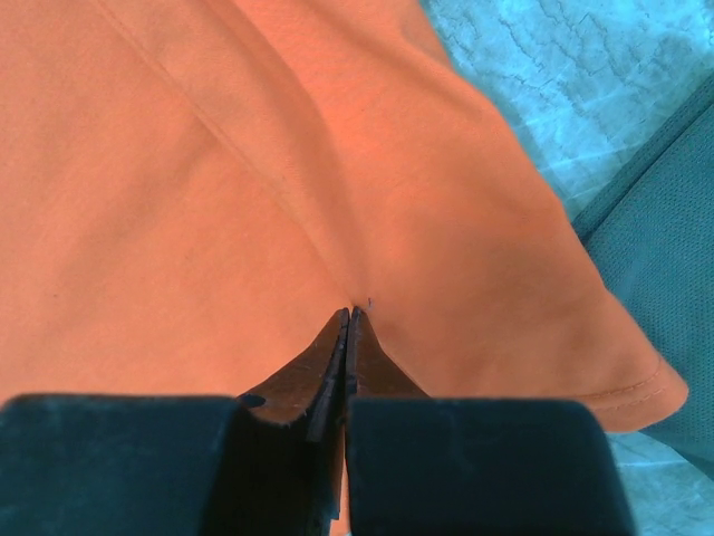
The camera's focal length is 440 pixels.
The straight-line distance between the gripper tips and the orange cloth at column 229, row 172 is 0.06 m.
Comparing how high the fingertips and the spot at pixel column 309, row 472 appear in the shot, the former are higher.
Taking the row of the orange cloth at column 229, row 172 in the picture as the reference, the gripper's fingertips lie below it.
